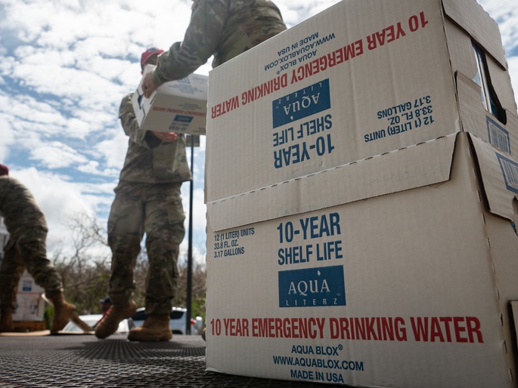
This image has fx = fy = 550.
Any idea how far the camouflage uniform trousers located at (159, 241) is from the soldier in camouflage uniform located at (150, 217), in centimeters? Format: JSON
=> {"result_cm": 17.7}
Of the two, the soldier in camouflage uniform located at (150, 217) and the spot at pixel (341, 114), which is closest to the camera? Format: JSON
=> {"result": "spot at pixel (341, 114)"}
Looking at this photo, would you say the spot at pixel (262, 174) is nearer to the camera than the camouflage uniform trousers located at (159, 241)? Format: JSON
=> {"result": true}
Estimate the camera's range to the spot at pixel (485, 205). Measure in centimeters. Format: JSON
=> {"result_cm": 131.2}
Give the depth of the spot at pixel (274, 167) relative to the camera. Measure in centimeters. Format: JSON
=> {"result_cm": 167.1}
